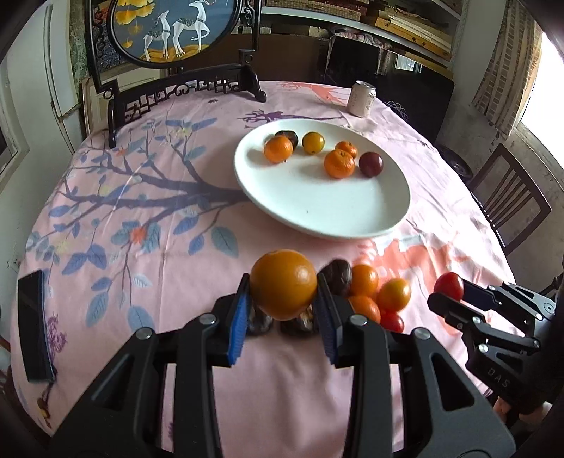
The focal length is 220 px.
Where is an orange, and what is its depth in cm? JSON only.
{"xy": [283, 283], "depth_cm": 10.0}
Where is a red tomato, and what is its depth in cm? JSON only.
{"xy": [448, 285], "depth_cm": 13.2}
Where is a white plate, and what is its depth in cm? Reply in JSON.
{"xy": [317, 208], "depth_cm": 27.0}
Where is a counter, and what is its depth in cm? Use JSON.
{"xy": [141, 282], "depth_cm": 18.9}
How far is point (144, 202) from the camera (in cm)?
25.4
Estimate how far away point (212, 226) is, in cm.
24.4
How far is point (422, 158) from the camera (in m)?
0.399
